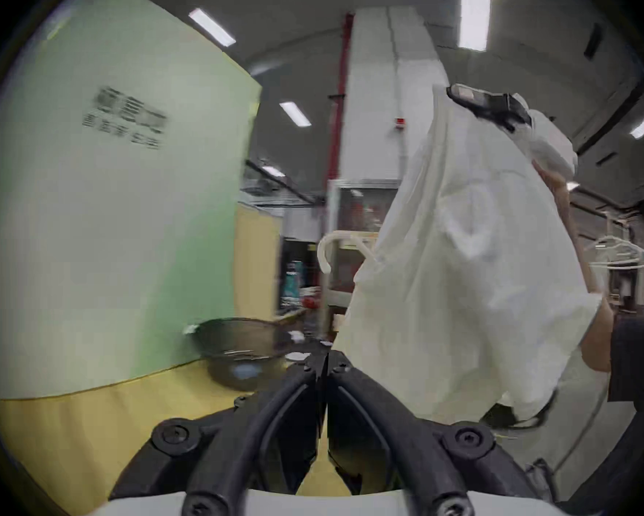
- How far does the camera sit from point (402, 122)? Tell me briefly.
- Roughly 1.39 meters from the viewpoint.
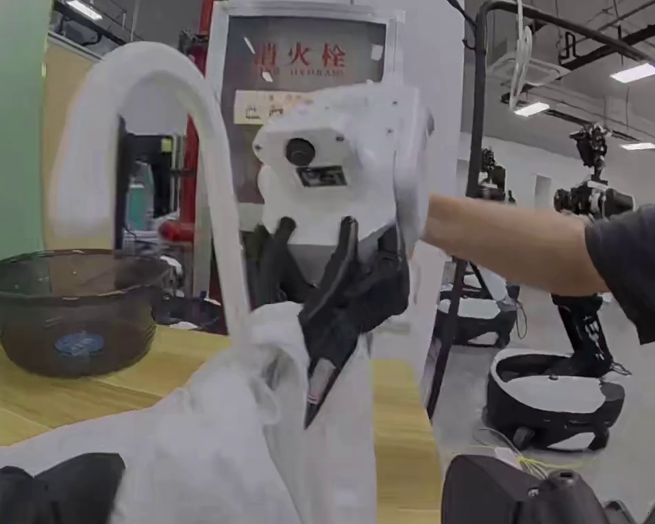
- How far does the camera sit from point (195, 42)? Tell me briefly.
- Roughly 1.48 meters from the viewpoint.
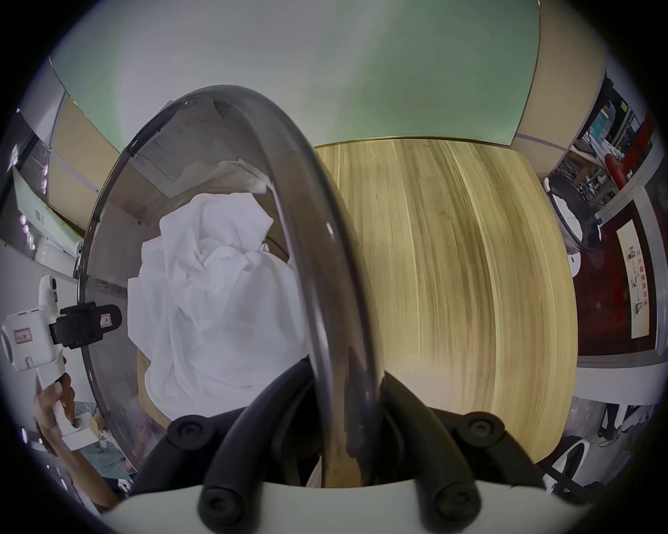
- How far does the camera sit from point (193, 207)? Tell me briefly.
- Roughly 0.17 meters from the viewpoint.
